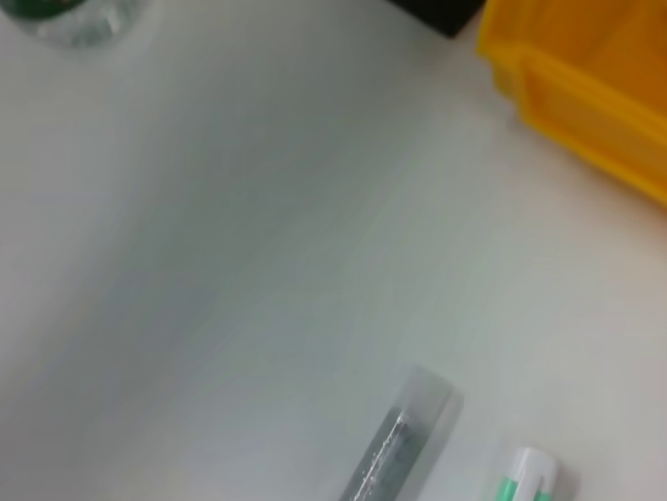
Operator: Tell me the distance from the viewpoint to the spot at pixel (285,435).
Robot: 0.265 m
Operator: dist the spot at pixel (568,497) to the spot at pixel (537,259)?
Robot: 0.081 m
Operator: Find the depth of the spot at pixel (470,224).
Robot: 0.272 m
Operator: How far away does the spot at pixel (12,71) sit from the point where this was shot?
Robot: 0.346 m
Operator: camera to the spot at pixel (537,259) distance pls
Robot: 0.262 m
Operator: How far apart, point to point, are the spot at pixel (127,175) and the spot at pixel (470,224)?
Robot: 0.144 m
